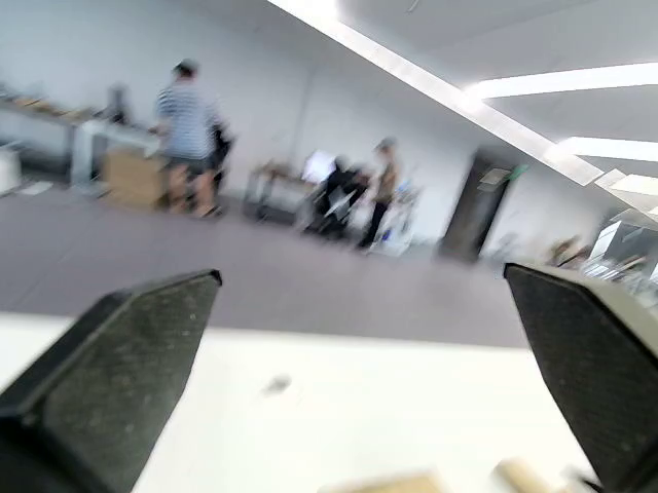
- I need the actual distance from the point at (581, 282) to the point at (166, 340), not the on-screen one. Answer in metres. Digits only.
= 0.091
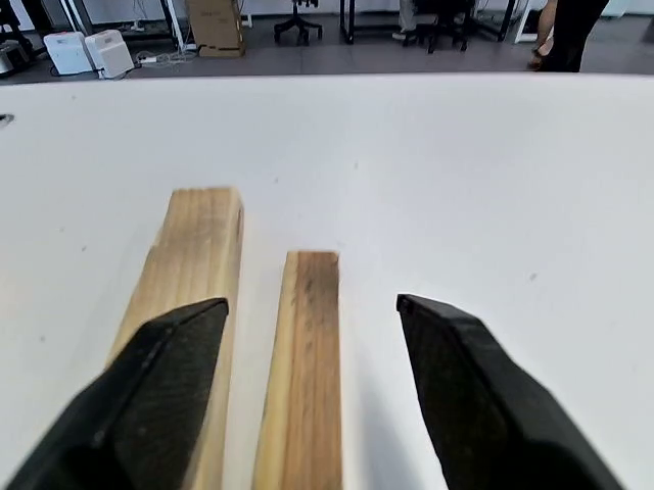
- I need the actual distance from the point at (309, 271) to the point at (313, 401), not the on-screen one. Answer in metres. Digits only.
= 0.057
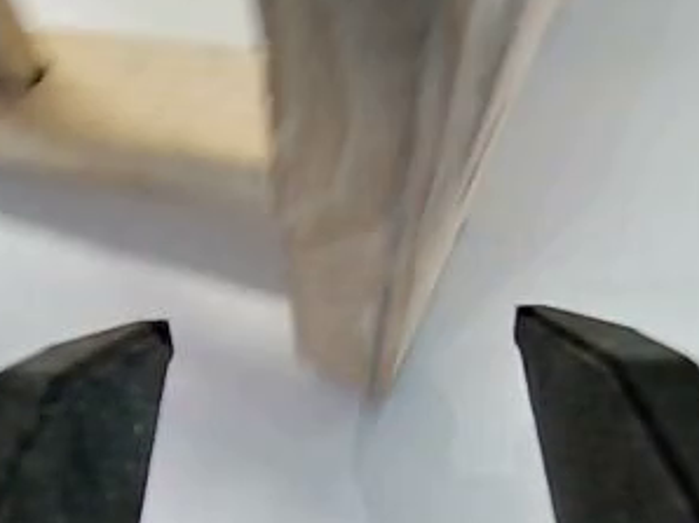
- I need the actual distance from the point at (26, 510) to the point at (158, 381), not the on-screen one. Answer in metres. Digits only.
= 0.037
